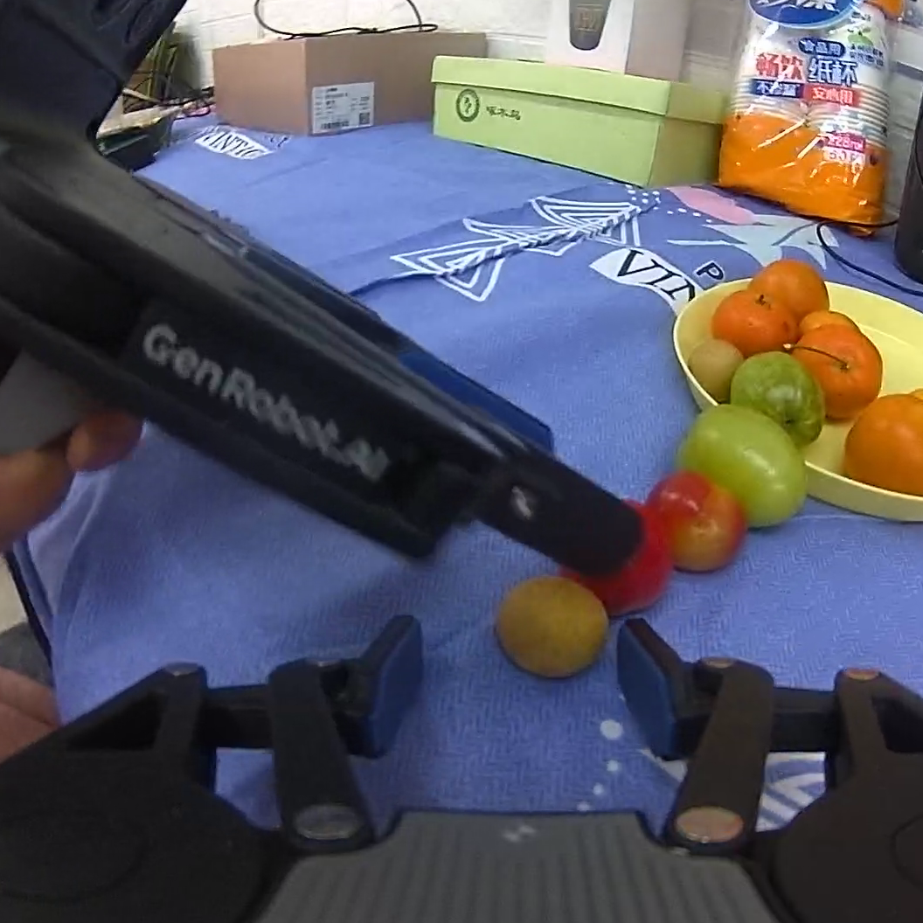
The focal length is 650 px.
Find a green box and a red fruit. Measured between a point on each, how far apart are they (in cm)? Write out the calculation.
Green box: pixel (633, 130), depth ≈ 46.0 cm
Red fruit: pixel (701, 520), depth ≈ 17.9 cm
Difference in the image plane ≈ 29.1 cm
Depth difference = 46.0 − 17.9 = 28.1 cm
Straight-line distance = √(difference in the image plane² + depth difference²) = √(29.1² + 28.1²) = 40.5 cm
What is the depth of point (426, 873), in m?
0.049
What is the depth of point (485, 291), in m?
0.323
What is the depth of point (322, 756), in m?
0.067
